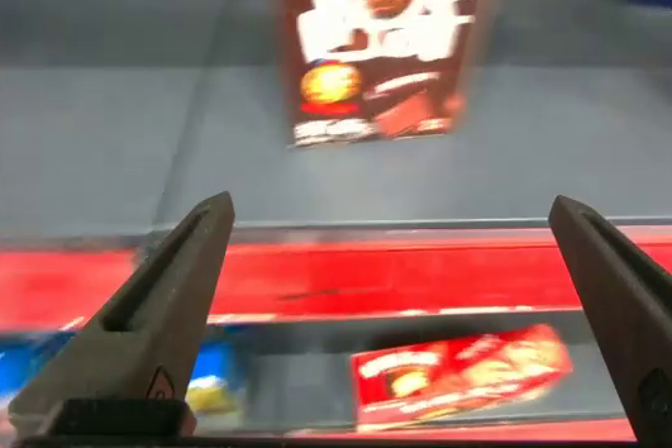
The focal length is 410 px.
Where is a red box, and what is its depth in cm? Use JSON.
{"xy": [424, 382], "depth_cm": 45.9}
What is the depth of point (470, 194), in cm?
22.0
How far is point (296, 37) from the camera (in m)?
0.183
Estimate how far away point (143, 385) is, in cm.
7.0
